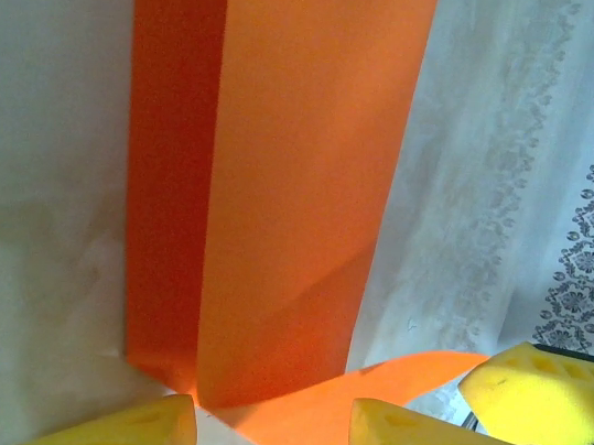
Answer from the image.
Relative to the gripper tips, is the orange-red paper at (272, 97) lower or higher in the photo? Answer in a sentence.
In the photo, the orange-red paper at (272, 97) appears higher than the gripper tips.
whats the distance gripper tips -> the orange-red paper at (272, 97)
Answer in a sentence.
The straight-line distance between the gripper tips and the orange-red paper at (272, 97) is 6.8 centimetres.
